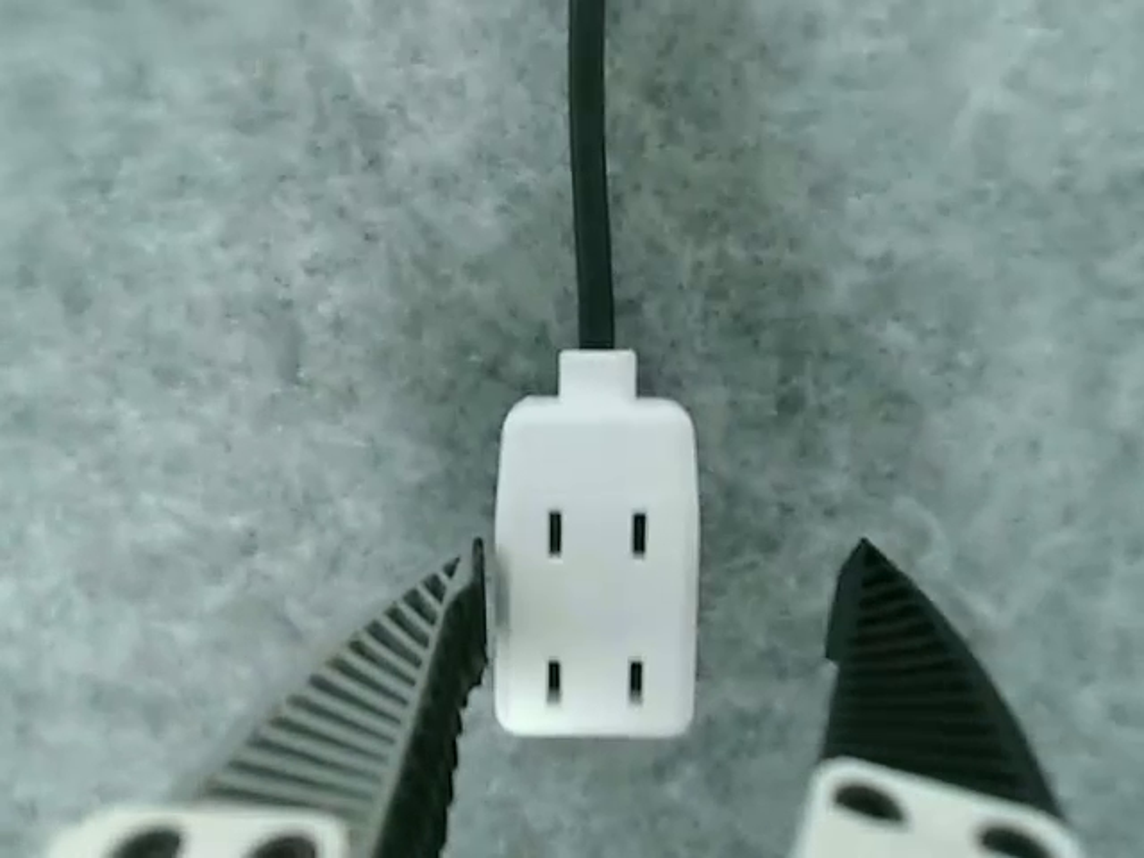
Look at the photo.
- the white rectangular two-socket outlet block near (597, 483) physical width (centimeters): 2.8
